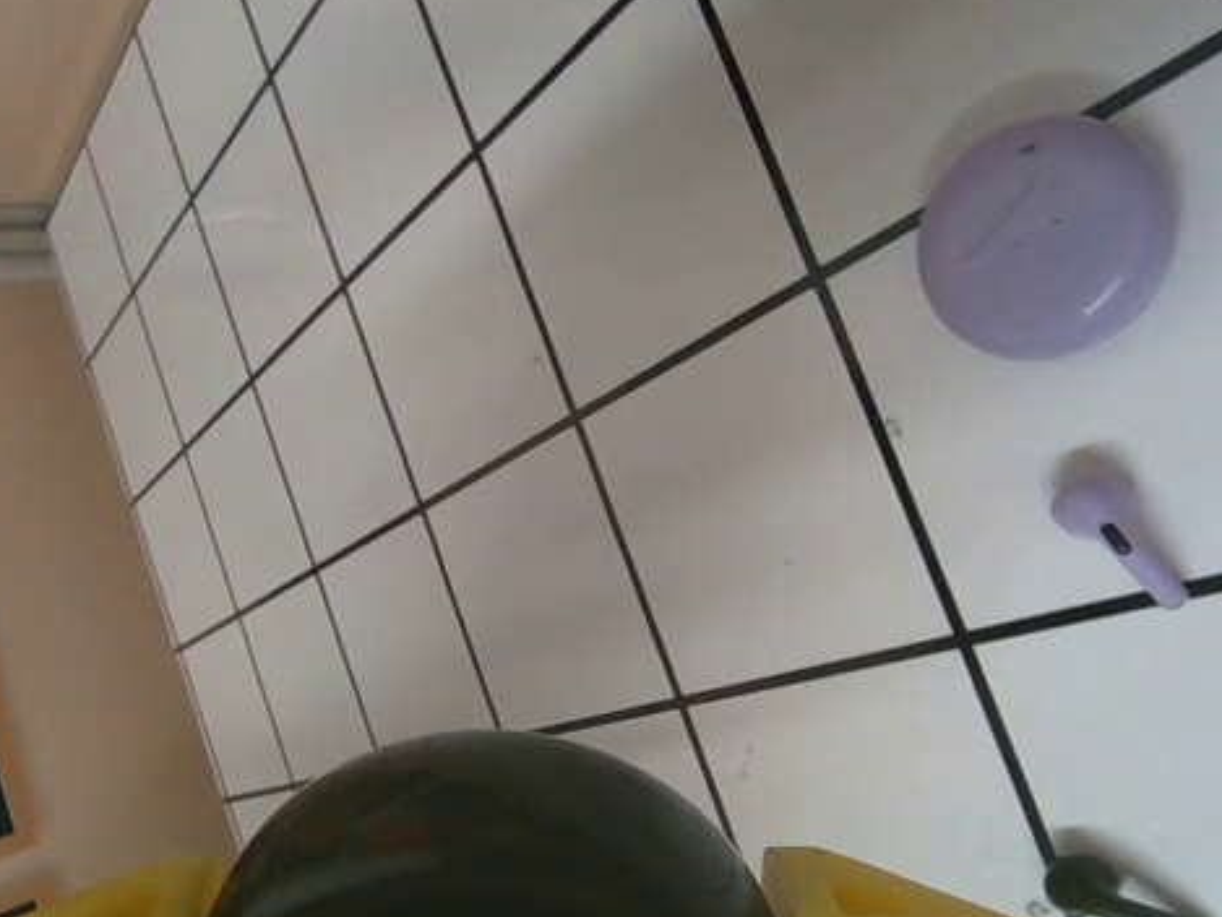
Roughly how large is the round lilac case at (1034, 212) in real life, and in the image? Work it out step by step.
Physical span ≈ 4.8 cm
Edges: (995, 133), (1099, 340)
Span in pixels = sqrt((1099 - 995)^2 + (340 - 133)^2) = 232 px
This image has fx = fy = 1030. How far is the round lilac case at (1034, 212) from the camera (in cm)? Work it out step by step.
Depth = focal length * physical span / span in pixels = 1030 * 4.8 / 232 = 21.3 cm
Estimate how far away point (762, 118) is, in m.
0.271
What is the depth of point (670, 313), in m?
0.307
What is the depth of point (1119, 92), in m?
0.209
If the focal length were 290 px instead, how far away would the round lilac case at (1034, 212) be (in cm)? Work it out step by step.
Depth = focal length * physical span / span in pixels = 290 * 4.8 / 232 = 6.0 cm
